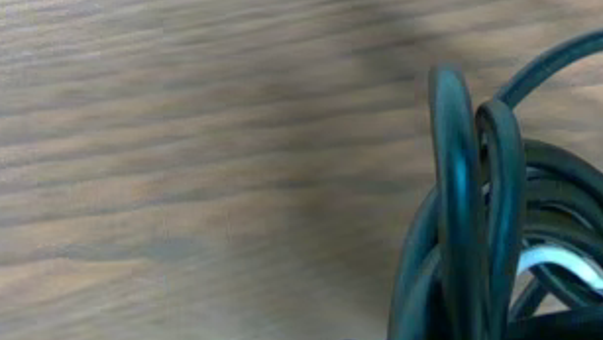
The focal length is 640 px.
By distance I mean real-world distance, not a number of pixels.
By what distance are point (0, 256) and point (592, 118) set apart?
241mm

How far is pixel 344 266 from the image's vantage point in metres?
0.25

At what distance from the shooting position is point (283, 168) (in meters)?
0.26

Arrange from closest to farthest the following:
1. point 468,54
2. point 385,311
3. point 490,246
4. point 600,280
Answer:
point 490,246, point 600,280, point 385,311, point 468,54

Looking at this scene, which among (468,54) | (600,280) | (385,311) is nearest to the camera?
(600,280)

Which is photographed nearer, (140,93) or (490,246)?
(490,246)

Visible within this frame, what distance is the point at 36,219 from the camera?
0.27 m

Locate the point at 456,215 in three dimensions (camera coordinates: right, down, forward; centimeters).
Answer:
(2.0, 0.6, 7.8)

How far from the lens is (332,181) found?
10.18 inches

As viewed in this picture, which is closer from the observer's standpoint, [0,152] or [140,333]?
[140,333]

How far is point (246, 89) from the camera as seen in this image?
0.895 feet

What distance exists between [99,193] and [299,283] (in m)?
0.09

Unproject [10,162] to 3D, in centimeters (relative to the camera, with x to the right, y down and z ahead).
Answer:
(-11.2, -0.3, 27.6)

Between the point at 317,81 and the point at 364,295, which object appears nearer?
the point at 364,295

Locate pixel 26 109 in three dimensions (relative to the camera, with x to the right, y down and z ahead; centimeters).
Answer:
(-10.9, -2.5, 28.1)

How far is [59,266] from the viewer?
0.862 ft

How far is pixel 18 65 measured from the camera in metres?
0.29

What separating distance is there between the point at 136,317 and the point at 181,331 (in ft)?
0.06

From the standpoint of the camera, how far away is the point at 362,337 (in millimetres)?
242

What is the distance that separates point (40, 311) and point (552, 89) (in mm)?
220

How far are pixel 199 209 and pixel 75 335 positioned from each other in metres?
0.06

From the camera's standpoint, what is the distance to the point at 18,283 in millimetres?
263

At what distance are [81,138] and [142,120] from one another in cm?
2.4
